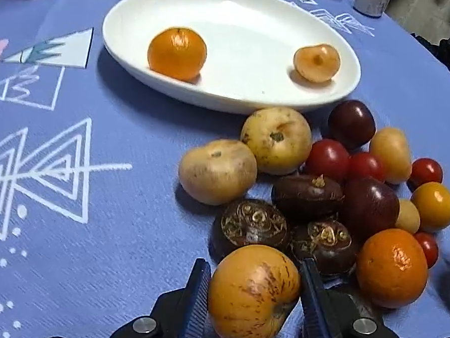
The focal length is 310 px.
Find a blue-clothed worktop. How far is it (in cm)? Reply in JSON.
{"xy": [4, 159], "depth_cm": 16.2}
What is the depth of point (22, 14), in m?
0.286
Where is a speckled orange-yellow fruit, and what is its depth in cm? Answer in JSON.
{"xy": [253, 295], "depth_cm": 10.1}
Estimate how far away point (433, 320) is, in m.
0.165
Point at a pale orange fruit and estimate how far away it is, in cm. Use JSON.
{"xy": [317, 64], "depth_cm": 25.8}
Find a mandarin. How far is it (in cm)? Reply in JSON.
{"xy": [177, 53], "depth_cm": 21.0}
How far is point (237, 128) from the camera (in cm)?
23.1
